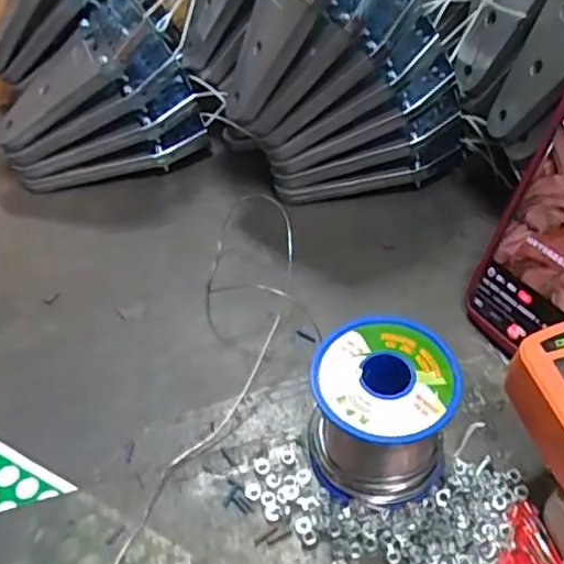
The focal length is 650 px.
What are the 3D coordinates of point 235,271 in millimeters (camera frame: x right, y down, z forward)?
(-30, -8, 431)

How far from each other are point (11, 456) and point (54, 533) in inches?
2.04

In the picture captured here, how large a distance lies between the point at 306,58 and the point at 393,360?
20.9 cm

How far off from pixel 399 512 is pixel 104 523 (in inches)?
5.30

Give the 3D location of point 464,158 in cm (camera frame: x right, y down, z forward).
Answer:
(14.3, -9.6, 49.1)

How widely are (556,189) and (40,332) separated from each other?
31.0cm

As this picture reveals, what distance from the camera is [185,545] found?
0.989ft

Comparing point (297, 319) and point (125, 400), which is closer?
point (125, 400)

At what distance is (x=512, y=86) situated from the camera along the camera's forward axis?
1.337ft

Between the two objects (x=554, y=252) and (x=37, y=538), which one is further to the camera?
(x=554, y=252)

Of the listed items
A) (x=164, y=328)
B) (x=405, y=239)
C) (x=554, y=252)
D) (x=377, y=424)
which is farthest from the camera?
(x=405, y=239)

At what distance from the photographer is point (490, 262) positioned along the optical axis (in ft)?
1.24

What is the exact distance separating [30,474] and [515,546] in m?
0.23

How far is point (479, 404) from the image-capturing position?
34.6 cm

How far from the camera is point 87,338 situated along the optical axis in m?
0.40

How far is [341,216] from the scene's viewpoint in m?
0.47

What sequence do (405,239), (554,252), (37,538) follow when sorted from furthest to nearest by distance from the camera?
1. (405,239)
2. (554,252)
3. (37,538)

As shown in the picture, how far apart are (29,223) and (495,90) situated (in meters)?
0.34

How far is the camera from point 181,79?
1.582ft

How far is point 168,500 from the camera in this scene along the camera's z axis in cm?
31.6

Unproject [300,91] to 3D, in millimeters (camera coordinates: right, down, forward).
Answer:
(12, -124, 415)

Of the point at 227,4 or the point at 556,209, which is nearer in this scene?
the point at 556,209

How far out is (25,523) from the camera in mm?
312
